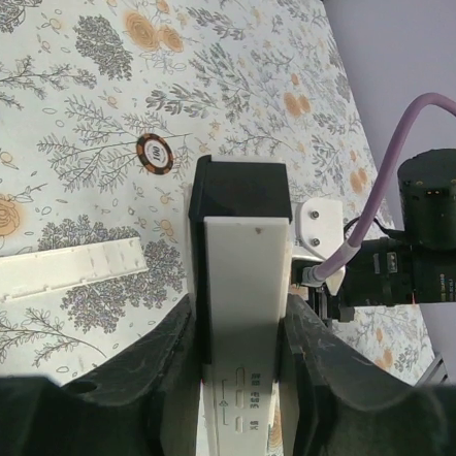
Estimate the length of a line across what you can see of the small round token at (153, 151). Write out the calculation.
Physical size ≈ 4.0 cm
Edge pixels: (143, 135), (166, 172)
Size in the image = √((166 - 143)² + (172 - 135)²) = 44 px
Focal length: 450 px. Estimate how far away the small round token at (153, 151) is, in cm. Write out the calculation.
Depth = focal length · physical size / size in the image = 450 · 4.0 / 44 = 40.9 cm
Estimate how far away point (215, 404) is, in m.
0.14
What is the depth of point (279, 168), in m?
0.11
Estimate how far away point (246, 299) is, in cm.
10.9
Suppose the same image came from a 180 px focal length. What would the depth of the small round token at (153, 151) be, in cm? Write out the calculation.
Depth = focal length · physical size / size in the image = 180 · 4.0 / 44 = 16.4 cm
